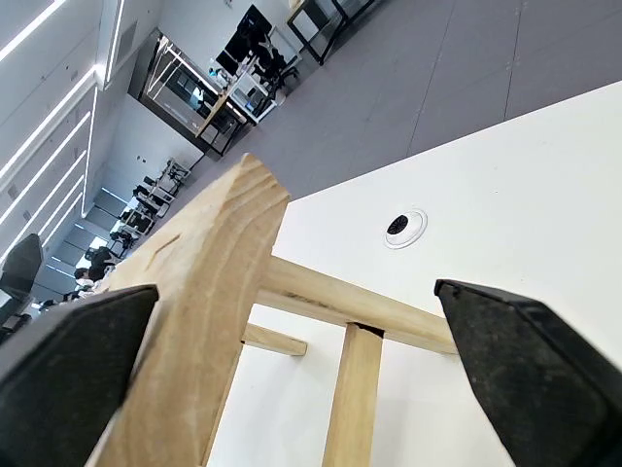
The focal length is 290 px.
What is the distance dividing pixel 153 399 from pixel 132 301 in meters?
0.026

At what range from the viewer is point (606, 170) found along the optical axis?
235 millimetres

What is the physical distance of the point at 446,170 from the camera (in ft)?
1.181

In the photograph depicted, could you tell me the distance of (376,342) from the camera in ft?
0.568

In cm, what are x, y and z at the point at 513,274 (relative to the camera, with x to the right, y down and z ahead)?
(17.6, 1.3, 25.0)

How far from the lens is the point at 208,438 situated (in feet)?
0.263

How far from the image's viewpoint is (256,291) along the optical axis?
0.099 meters

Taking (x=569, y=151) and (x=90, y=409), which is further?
(x=569, y=151)

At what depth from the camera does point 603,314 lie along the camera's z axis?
196 millimetres

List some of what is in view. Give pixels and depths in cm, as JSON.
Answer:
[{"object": "crossbar", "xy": [340, 302], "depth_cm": 14.6}, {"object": "leg", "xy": [350, 399], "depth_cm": 16.0}]

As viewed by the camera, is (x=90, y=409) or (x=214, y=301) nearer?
(x=90, y=409)

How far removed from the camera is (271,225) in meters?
0.110

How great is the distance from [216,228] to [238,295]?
0.023 m

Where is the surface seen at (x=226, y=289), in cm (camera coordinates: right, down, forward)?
(-2.5, 0.9, 9.3)

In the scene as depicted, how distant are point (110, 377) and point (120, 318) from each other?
0.014 metres

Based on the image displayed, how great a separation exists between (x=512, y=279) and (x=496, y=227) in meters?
0.059

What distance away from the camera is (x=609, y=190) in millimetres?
228

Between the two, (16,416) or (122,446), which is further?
(122,446)
